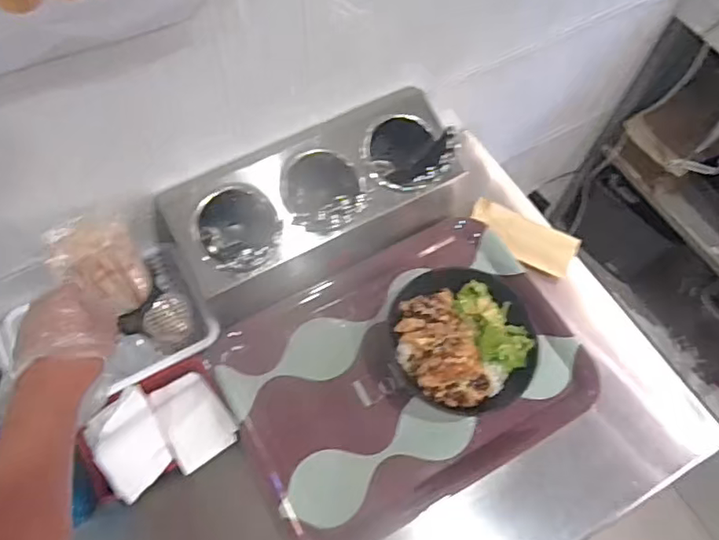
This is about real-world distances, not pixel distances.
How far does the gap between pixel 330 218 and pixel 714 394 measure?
4.312 ft

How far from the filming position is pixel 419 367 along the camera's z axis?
683mm

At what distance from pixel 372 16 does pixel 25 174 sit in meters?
0.433

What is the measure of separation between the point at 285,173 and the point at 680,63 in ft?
2.880

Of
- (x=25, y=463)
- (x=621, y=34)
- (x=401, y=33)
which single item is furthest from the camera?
(x=621, y=34)

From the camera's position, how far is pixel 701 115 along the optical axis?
1160mm

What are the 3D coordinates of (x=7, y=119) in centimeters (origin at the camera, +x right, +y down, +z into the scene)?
(-33.7, -14.3, 52.7)

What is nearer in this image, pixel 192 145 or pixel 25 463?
pixel 25 463

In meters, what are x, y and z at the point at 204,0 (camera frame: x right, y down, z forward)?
(-0.143, -0.246, 0.512)

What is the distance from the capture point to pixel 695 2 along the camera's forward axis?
3.411ft

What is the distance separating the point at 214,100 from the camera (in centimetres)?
61.8

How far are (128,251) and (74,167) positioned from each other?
11.1 centimetres

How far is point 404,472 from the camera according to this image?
2.256ft

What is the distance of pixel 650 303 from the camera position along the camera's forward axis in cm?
176.9

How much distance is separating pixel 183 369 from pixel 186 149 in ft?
0.981

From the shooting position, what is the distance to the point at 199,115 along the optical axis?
24.99 inches

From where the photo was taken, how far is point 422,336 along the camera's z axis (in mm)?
691

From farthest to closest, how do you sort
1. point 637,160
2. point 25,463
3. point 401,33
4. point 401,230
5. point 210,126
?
1. point 637,160
2. point 401,230
3. point 401,33
4. point 210,126
5. point 25,463

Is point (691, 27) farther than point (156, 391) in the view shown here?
Yes

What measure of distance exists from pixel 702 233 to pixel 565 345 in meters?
0.773

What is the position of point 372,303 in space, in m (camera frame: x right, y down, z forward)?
(0.017, 0.051, 0.850)

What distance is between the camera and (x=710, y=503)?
4.988ft
